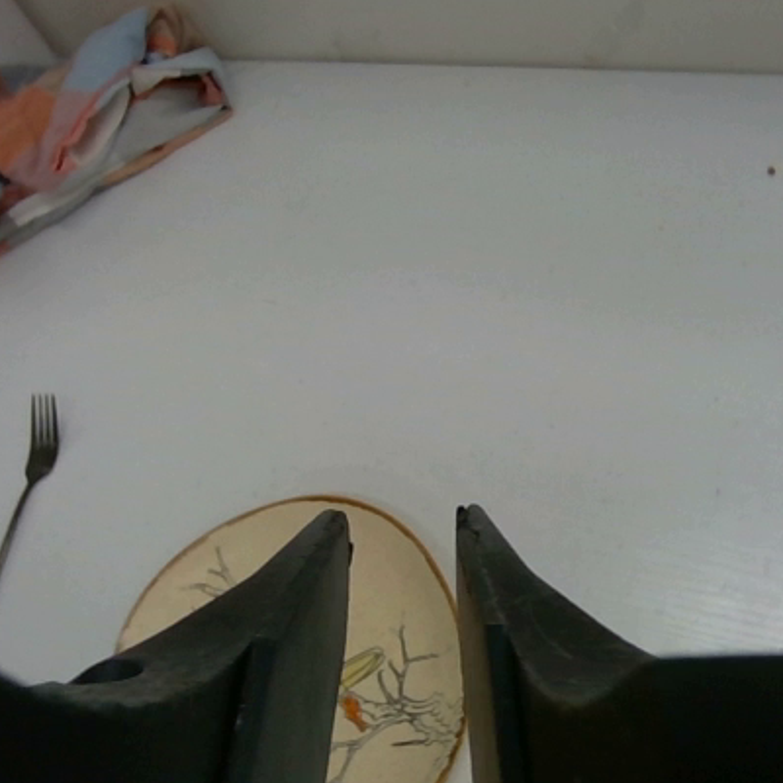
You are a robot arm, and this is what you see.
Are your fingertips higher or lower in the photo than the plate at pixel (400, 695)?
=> The fingertips are higher in the photo.
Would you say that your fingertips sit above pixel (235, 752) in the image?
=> Yes.
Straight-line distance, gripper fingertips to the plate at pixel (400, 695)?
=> Distance is 0.268 m.
